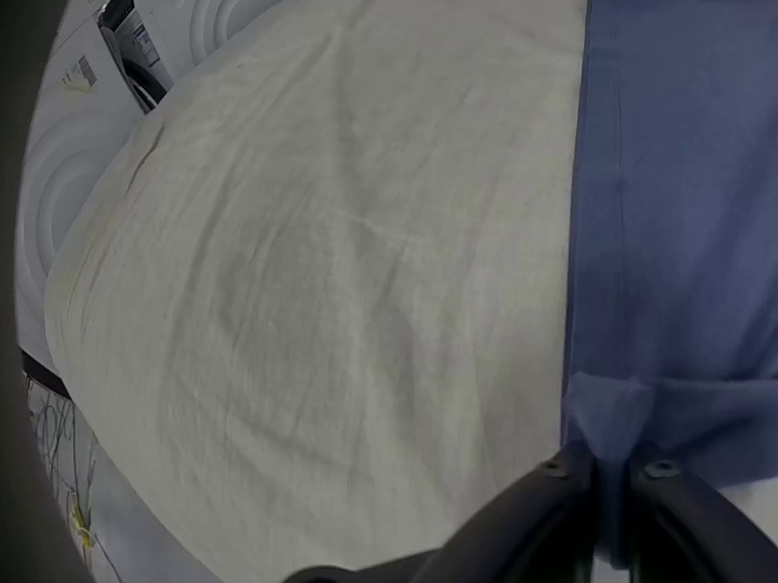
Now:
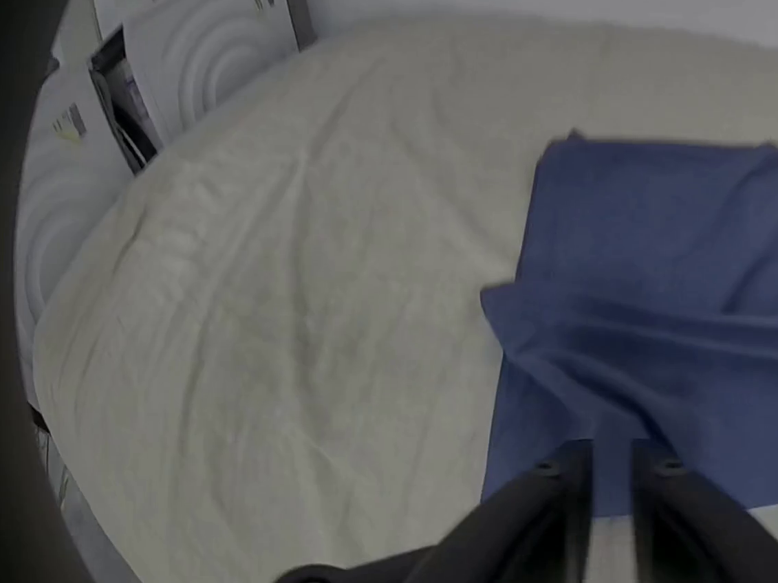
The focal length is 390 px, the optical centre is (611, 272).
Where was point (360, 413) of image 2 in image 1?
[417, 180]
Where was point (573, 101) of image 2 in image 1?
out of view
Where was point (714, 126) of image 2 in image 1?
out of view
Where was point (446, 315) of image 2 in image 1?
[513, 92]
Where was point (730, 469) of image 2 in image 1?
out of view
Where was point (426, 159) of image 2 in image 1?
[472, 6]
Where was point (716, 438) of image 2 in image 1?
out of view
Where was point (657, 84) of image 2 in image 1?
out of view
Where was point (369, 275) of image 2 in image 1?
[423, 80]
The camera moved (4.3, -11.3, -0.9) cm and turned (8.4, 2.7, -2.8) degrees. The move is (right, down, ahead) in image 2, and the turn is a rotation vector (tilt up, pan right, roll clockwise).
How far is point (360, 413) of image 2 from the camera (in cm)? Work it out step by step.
Match in image 1: (417, 180)
Lens distortion: too large to triangulate
Depth by eye ≈ 19.7 cm
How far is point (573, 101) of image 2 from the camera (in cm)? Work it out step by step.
Match in image 1: out of view, so can't triangulate
Depth by eye ≈ 45.4 cm
